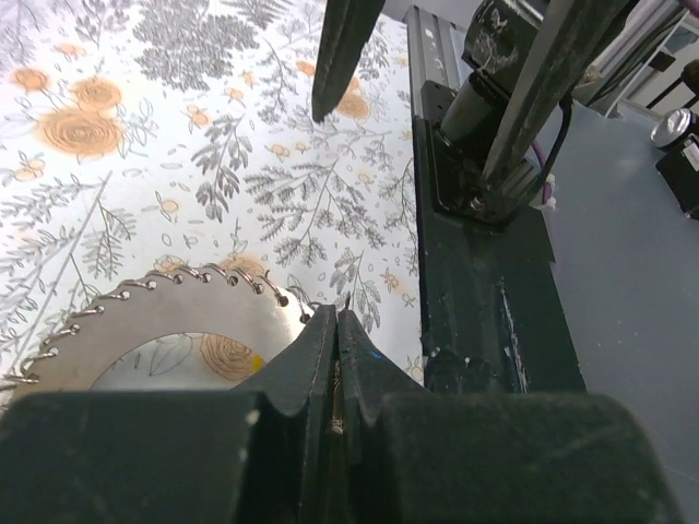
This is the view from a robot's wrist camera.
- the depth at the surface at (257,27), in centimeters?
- Maybe 41.4 cm.
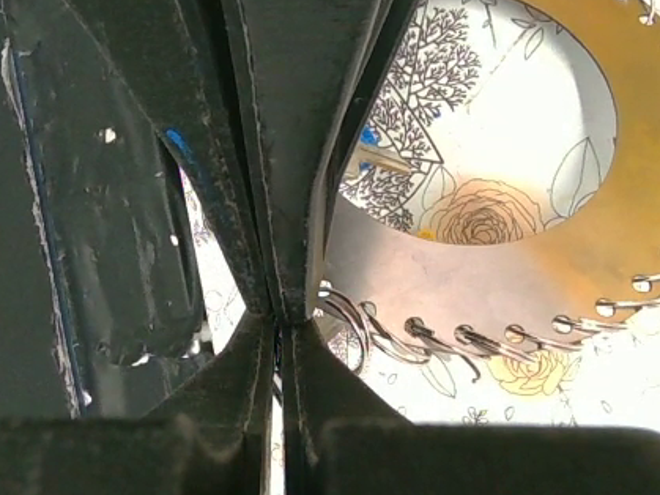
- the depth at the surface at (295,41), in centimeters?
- Maybe 7.3 cm.
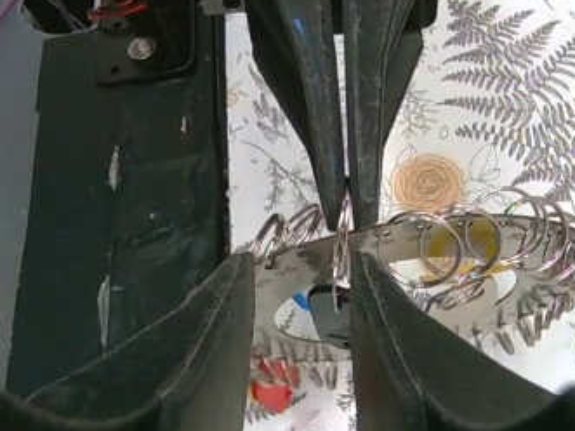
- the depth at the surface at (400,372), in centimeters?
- Maybe 8.2 cm.
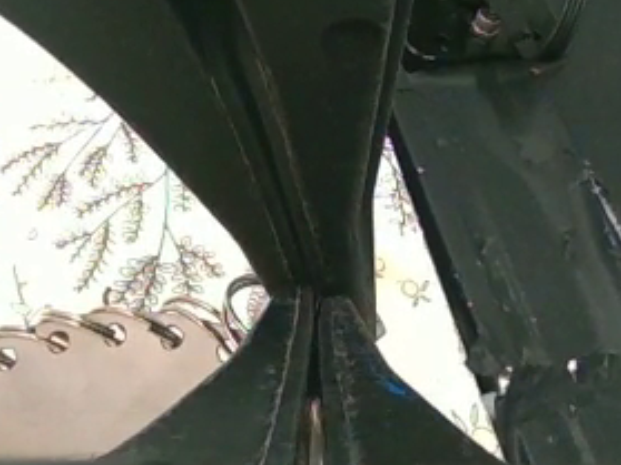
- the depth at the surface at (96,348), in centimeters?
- Maybe 17.9 cm.
